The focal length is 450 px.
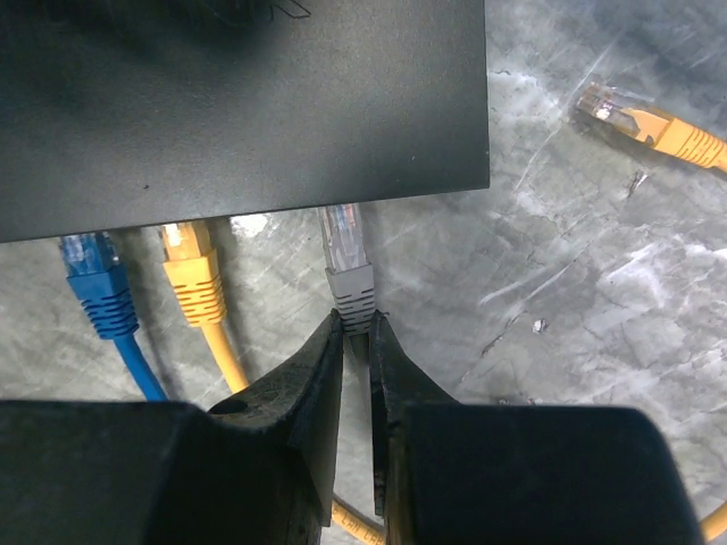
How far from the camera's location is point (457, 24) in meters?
0.103

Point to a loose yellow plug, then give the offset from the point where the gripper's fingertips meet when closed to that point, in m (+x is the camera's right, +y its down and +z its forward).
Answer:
(648, 124), offset (0.080, -0.058, -0.030)

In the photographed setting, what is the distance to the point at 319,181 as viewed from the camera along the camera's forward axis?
113 mm

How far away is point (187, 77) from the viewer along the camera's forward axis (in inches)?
4.15

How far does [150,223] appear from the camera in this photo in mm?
116

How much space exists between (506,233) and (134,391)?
5.52 inches

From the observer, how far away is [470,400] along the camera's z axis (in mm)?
162

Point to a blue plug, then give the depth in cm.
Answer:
(95, 278), 12.9 cm

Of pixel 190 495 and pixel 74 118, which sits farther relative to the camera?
pixel 74 118

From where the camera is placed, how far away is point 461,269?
5.80 inches

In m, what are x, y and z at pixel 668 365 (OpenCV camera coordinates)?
(0.107, 0.034, 0.159)

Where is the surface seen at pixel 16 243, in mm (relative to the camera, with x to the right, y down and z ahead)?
(-114, -9, 142)

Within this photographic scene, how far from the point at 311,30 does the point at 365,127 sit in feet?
0.082

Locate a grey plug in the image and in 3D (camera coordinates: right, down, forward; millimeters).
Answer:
(347, 257), at (-8, -4, 136)

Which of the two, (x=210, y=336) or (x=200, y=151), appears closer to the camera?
(x=200, y=151)

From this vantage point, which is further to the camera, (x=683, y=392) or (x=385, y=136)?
(x=683, y=392)

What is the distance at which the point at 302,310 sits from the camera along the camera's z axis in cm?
15.1

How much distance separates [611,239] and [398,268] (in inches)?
2.77

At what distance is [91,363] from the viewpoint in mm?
155

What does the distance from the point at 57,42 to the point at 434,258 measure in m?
0.114
